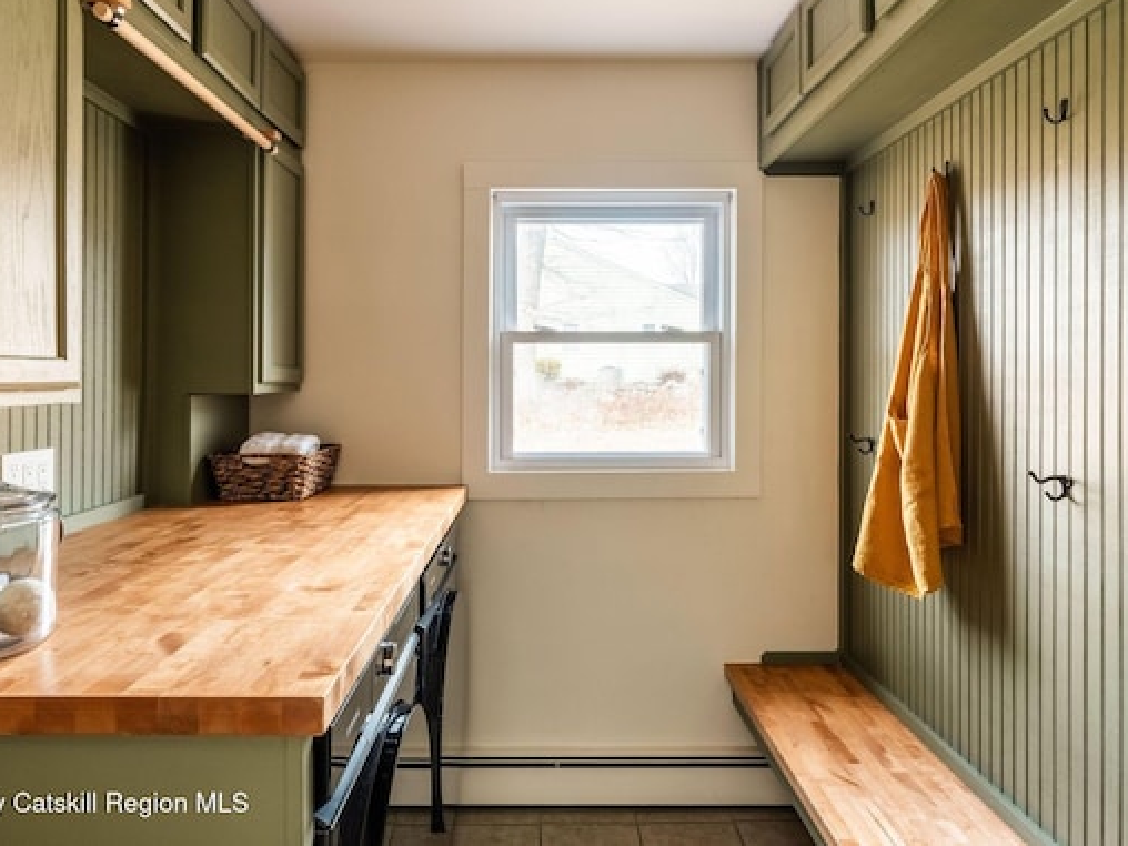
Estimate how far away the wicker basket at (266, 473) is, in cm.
224.4
